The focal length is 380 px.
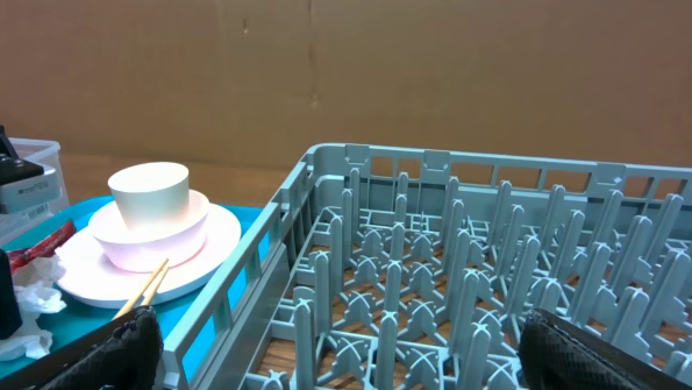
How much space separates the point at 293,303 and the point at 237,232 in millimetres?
126

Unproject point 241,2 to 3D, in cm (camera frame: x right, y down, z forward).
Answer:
(-15.3, -28.0, 54.1)

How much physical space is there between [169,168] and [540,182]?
0.394m

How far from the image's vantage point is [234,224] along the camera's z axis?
0.439 metres

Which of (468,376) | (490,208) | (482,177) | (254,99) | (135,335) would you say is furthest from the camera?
(254,99)

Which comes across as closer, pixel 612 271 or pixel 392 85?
pixel 612 271

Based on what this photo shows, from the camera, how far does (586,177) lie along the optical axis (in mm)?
405

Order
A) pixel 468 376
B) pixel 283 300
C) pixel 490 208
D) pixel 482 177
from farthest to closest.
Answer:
pixel 482 177 > pixel 490 208 > pixel 283 300 > pixel 468 376

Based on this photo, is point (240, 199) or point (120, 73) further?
point (120, 73)

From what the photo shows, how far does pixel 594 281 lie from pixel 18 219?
0.592m

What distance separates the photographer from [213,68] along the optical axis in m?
0.592

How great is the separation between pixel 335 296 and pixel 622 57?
0.486m

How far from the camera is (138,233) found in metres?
0.368

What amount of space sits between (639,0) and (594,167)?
262 millimetres

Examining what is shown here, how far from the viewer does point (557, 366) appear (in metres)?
0.081

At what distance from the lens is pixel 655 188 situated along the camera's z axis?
374mm

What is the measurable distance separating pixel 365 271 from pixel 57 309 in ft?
0.860

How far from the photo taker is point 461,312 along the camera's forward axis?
270mm

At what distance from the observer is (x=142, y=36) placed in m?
0.589

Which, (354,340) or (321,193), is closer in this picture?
(354,340)

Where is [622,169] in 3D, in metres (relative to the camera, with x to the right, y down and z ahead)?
(0.270, -0.025, 0.369)

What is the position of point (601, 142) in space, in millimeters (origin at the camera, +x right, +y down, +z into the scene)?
(370, -76, 547)

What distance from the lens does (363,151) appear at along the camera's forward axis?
43.8cm
